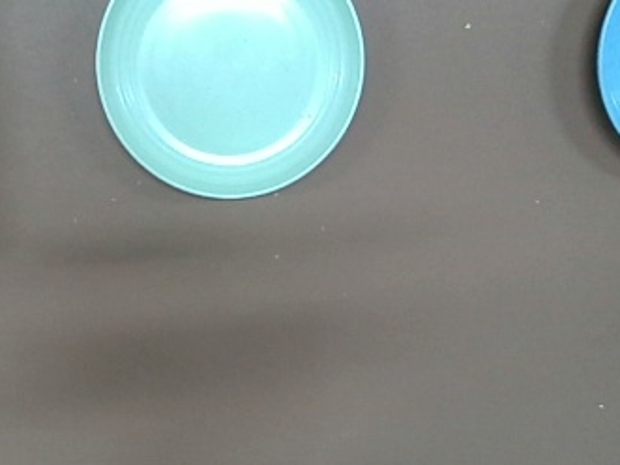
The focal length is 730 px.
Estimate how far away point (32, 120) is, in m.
0.57
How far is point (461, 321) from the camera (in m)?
0.62
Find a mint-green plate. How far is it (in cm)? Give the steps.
Position in the image: (231, 36)
Edge pixels: (98, 61), (362, 61)
Size in pixels = 362 − 98 = 264 px
Real size ≈ 19.8 cm
Distance from the camera = focal length × real size ÷ size in pixels = 730 × 19.8 ÷ 264 = 54.8 cm
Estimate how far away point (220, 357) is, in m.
0.61
